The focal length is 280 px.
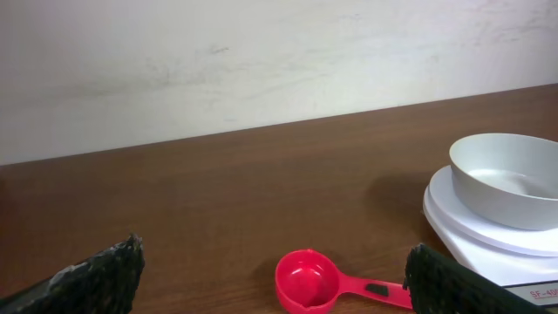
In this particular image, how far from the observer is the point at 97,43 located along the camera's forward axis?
0.520 m

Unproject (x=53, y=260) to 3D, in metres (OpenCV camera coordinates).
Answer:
(-0.279, 0.127, 0.345)

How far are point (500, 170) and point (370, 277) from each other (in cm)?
20.1

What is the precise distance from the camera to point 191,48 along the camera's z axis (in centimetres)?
54.2

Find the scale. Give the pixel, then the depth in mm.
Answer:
(486, 228), 266 mm

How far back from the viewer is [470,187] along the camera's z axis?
26.7 centimetres

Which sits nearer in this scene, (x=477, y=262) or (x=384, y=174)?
(x=477, y=262)

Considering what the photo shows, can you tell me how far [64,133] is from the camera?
23.27 inches

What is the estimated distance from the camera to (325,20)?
543 mm

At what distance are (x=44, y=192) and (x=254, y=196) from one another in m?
0.382

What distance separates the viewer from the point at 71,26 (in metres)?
0.504

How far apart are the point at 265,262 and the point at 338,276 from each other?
89 millimetres

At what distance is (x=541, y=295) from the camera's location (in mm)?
224

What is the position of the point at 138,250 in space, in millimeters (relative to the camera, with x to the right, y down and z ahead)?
(-46, 31, 92)

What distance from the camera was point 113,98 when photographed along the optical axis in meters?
0.569

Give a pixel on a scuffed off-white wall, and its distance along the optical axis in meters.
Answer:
(261,60), 0.566 meters

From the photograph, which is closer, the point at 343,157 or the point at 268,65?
the point at 343,157

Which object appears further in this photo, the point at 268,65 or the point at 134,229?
the point at 268,65

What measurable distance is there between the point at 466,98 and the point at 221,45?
558mm
